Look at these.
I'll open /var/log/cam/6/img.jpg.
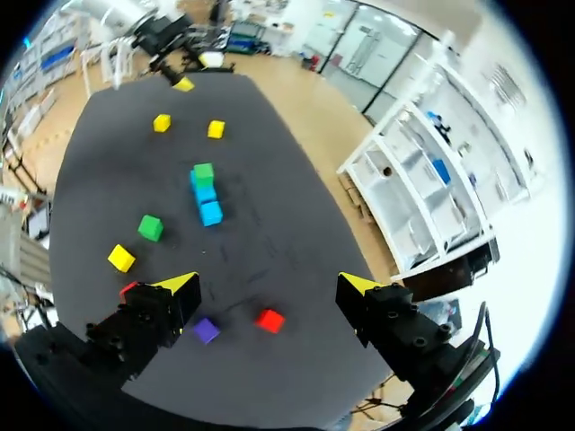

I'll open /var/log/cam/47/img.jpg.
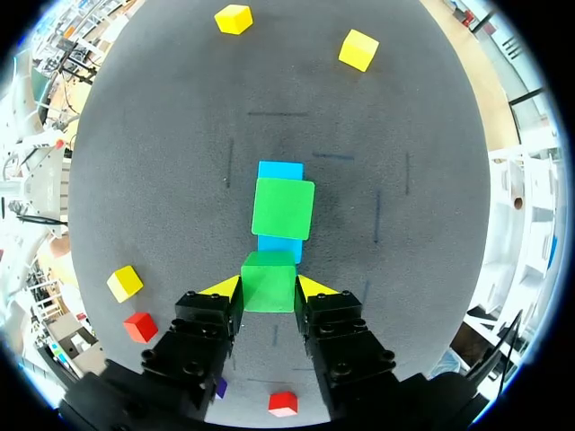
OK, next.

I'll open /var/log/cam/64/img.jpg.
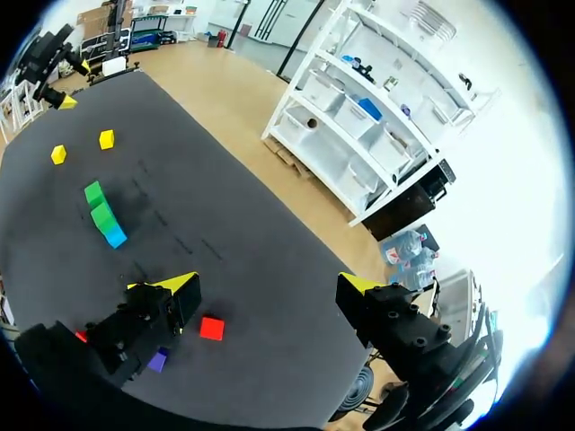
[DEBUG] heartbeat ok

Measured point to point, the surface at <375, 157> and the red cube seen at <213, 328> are 1331 mm apart.
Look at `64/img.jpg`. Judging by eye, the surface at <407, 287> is 1122 mm from the camera.
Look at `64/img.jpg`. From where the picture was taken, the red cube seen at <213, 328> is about 211 mm away.
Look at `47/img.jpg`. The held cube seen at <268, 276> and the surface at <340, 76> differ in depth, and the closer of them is the held cube seen at <268, 276>.
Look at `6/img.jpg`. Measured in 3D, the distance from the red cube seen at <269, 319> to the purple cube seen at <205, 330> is 101 mm.
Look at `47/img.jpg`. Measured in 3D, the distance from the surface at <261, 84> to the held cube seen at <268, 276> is 160 mm.
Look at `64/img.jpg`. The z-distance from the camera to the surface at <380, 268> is 1423 mm.
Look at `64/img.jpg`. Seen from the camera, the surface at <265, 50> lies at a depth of 2701 mm.
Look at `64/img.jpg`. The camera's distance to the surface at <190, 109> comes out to 1482 mm.
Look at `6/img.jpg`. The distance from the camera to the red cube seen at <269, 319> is 257 mm.
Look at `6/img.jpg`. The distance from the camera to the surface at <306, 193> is 441 mm.
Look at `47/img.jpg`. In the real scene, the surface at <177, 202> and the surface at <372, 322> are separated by 226 mm, point to point.
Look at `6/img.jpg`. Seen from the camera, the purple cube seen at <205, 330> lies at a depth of 227 mm.
